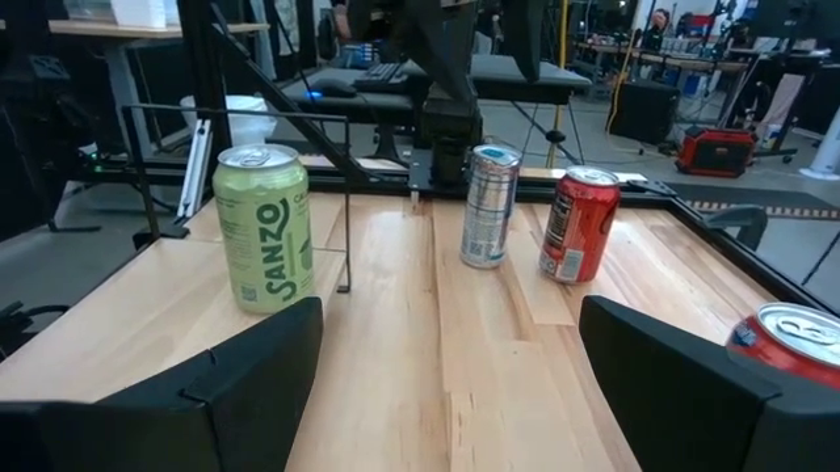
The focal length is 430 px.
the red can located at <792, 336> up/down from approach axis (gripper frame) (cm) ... down: 7.3
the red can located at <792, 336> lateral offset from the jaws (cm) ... right: 19.1
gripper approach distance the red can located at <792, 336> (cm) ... 9.8
